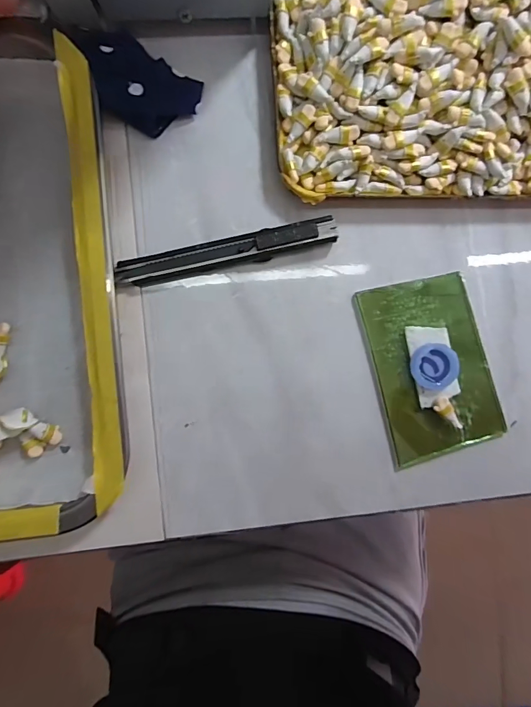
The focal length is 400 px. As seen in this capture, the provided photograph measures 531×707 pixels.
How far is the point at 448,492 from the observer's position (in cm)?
23.9

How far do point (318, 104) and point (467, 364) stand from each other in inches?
6.73

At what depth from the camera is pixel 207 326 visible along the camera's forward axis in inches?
9.17

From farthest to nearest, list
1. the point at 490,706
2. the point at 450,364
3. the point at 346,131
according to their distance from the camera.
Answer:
the point at 490,706, the point at 450,364, the point at 346,131

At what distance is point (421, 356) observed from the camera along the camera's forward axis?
0.226 meters

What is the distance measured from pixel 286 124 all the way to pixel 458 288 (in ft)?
0.452

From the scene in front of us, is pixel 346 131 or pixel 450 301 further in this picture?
pixel 450 301

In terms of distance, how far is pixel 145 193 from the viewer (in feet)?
0.748

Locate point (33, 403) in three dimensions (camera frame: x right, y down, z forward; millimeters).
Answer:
(-126, 27, 226)

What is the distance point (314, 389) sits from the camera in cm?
23.7

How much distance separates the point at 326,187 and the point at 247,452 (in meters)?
0.157

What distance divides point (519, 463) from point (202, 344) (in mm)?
201

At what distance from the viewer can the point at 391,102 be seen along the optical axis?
8.00 inches

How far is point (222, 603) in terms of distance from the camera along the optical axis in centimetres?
35.0

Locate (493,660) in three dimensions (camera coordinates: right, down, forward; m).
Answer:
(0.551, 0.740, 0.987)

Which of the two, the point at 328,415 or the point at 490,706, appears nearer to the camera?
the point at 328,415

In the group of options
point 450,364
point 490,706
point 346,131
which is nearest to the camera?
point 346,131

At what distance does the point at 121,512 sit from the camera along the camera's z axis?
0.237 m

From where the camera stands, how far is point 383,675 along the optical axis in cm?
34.8

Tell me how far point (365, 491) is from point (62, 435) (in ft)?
0.579

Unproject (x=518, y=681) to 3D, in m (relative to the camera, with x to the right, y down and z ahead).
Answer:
(0.586, 0.756, 0.945)

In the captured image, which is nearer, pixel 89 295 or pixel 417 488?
pixel 89 295

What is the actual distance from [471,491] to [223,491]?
148 millimetres
